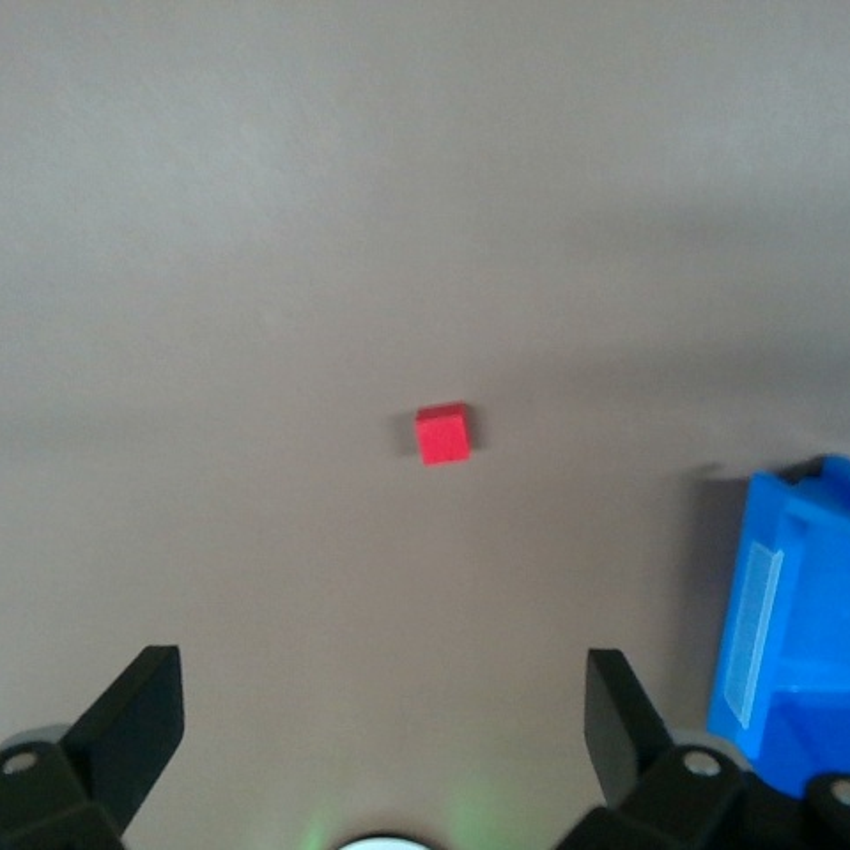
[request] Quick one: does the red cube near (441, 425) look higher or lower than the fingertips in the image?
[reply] The red cube near (441, 425) is higher in the image.
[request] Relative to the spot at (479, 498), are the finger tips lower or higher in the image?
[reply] In the image, the finger tips appear lower than the spot at (479, 498).
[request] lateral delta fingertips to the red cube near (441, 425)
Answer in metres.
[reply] From here, 0.019 metres to the right.
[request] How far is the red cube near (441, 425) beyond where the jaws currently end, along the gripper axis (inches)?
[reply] 13.9 inches or so.
